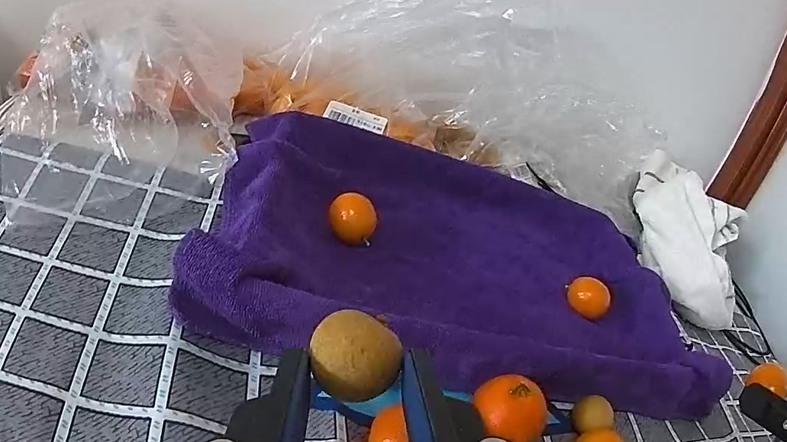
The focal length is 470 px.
### The small round tan-brown fruit seen at (355, 351) is fixed in place; which horizontal direction should the white cloth seen at (690, 227) be shifted to reach it?
left

### Which way along the image's horizontal axis does the small round tan-brown fruit seen at (355, 351) need to go to meet the purple towel seen at (474, 254)? Reply with left or right.
right

### What is the depth of the purple towel seen at (474, 254) relative to the small round tan-brown fruit seen at (355, 351), as seen from the camera: closer or farther?
farther

### Ignoring left and right, is the purple towel seen at (474, 254) up or down from the small round tan-brown fruit seen at (355, 351) in the picture?
up

### in the photo, does the small round tan-brown fruit seen at (355, 351) have to go down or up to get to the white cloth seen at (690, 227)?
up

### Is the small round tan-brown fruit seen at (355, 351) narrow enough to be grasped by fingers that can open only to 0.5 inches? Yes or no?
no

### Imagine the robot picked up the small round tan-brown fruit seen at (355, 351) and placed it at the white cloth seen at (690, 227). Would it have moved the object closer to the camera or farther from the camera?
farther

